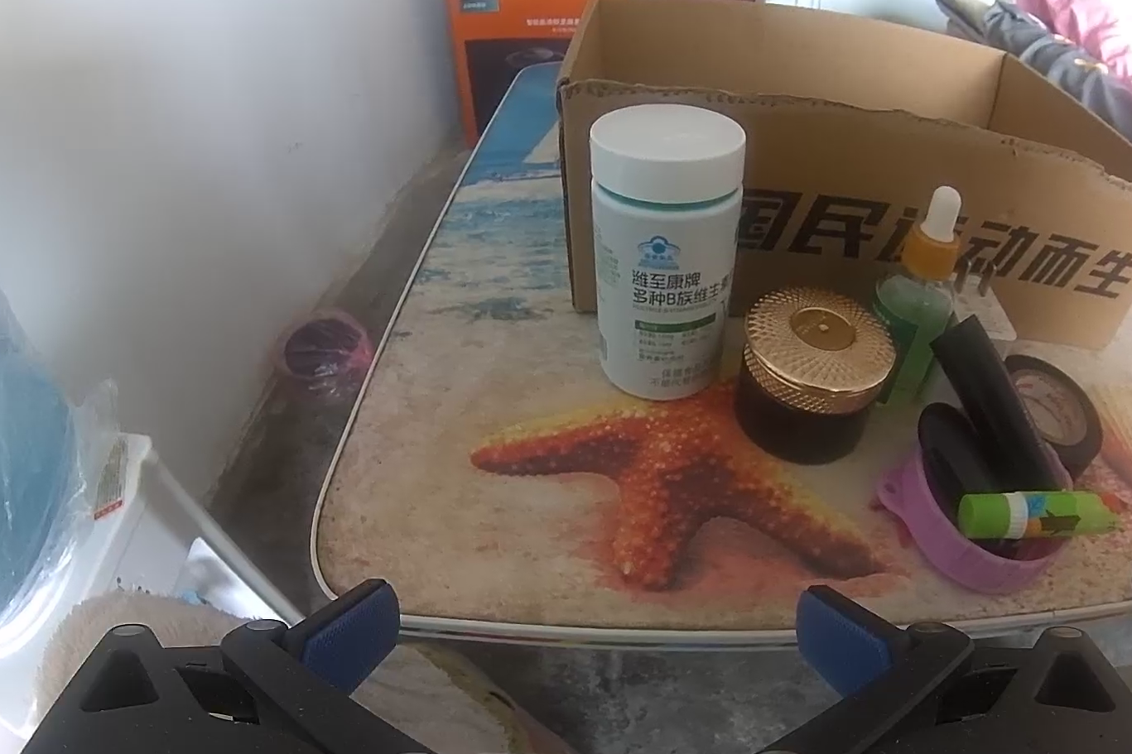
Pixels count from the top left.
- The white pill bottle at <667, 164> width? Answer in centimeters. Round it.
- approximately 5 cm
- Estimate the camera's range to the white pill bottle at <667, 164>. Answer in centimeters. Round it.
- approximately 17 cm
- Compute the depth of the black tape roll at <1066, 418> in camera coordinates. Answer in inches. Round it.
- approximately 9 in
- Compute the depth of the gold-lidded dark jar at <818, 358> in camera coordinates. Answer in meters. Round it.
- approximately 0.20 m
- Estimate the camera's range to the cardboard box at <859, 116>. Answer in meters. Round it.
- approximately 0.19 m
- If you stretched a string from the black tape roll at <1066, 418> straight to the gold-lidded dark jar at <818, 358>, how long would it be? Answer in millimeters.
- approximately 136 mm
